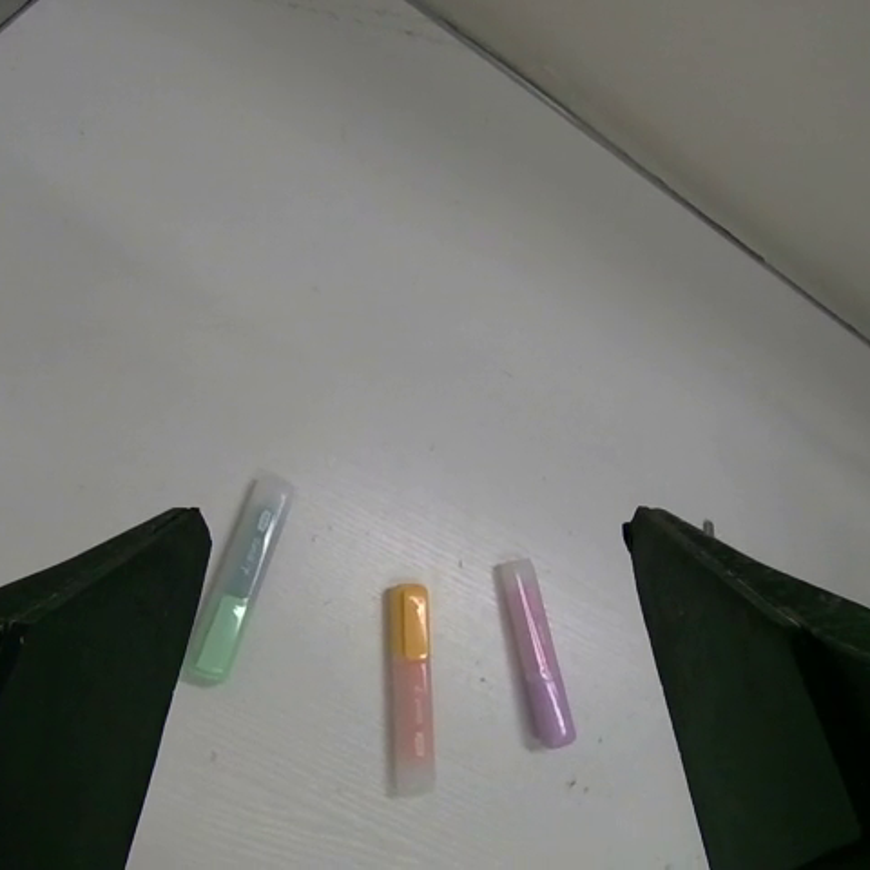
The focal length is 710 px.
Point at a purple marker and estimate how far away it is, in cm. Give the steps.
Pixel: (551, 715)
Opposite edges: (512, 563), (559, 747)
Size in pixels = √((559 - 512)² + (747 - 563)²) = 190 px
Actual size ≈ 11.6 cm
Depth = focal length · actual size / size in pixels = 710 · 11.6 / 190 = 43.3 cm
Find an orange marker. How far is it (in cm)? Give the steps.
Pixel: (414, 756)
Opposite edges: (407, 584), (414, 792)
Size in pixels = √((414 - 407)² + (792 - 584)²) = 208 px
Actual size ≈ 11.7 cm
Depth = focal length · actual size / size in pixels = 710 · 11.7 / 208 = 39.9 cm
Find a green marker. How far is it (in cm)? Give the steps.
Pixel: (252, 542)
Opposite edges: (202, 680), (275, 477)
Size in pixels = √((275 - 202)² + (680 - 477)²) = 216 px
Actual size ≈ 11.9 cm
Depth = focal length · actual size / size in pixels = 710 · 11.9 / 216 = 39.1 cm
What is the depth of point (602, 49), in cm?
60.4
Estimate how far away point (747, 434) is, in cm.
60.9
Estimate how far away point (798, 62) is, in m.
0.553
